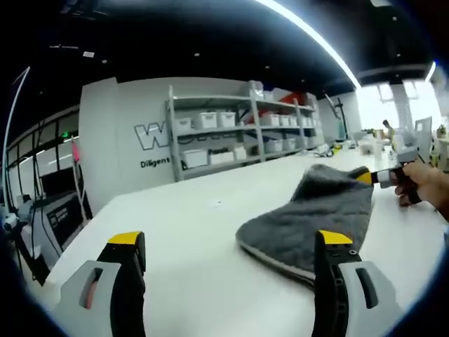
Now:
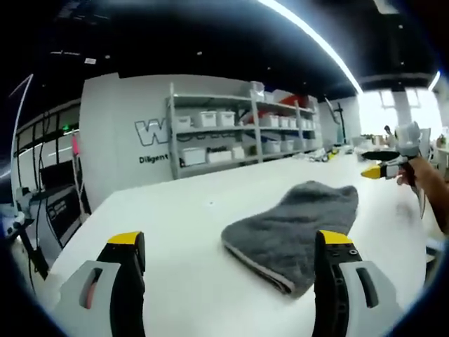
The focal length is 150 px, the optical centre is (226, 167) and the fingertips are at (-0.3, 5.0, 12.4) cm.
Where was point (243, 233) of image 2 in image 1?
[260, 231]
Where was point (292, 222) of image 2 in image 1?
[311, 215]
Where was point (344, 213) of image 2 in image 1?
[363, 201]
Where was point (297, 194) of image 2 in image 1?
[310, 185]
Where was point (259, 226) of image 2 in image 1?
[277, 222]
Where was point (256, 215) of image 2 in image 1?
[271, 211]
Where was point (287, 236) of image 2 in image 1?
[311, 229]
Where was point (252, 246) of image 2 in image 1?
[274, 244]
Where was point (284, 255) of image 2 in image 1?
[312, 251]
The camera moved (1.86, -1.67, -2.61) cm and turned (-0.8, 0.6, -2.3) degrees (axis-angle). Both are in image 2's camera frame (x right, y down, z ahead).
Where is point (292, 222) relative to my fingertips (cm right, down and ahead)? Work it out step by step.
In image 1: (311, 215)
Lens distortion: too large to triangulate
Estimated depth ~ 24.6 cm
Right of the camera ~ 12.2 cm
Down from the camera ~ 10.1 cm
Offset = (right, down, depth) - fingertips = (12.2, 10.1, 24.6) - (-0.3, 5.0, 12.4) = (12.5, 5.1, 12.2) cm
Between the fingers? no
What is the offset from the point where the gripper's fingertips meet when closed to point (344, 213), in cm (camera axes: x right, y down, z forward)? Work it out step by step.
In image 1: (363, 201)
Lens distortion: too large to triangulate
Estimated depth ~ 21.8 cm
Right of the camera ~ 23.5 cm
Down from the camera ~ 9.0 cm
Offset = (right, down, depth) - fingertips = (23.5, 9.0, 21.8) - (-0.3, 5.0, 12.4) = (23.8, 4.0, 9.4) cm
Between the fingers? no
